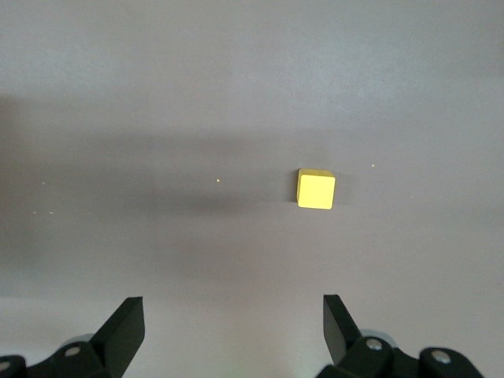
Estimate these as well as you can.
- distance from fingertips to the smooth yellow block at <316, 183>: 31 cm
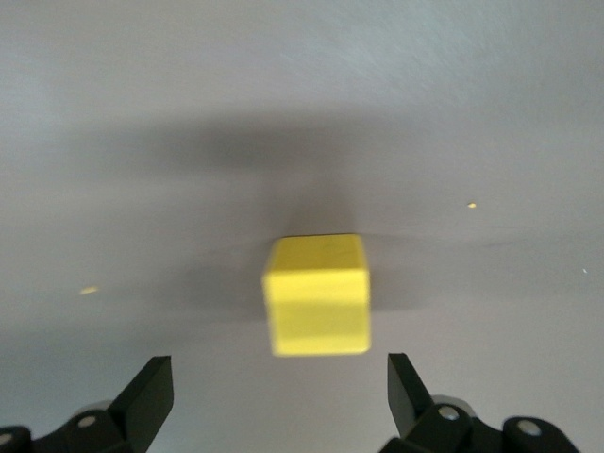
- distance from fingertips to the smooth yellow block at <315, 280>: 4 cm
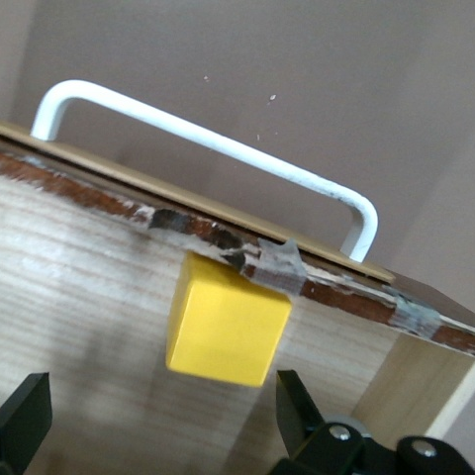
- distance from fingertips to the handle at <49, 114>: 12 cm
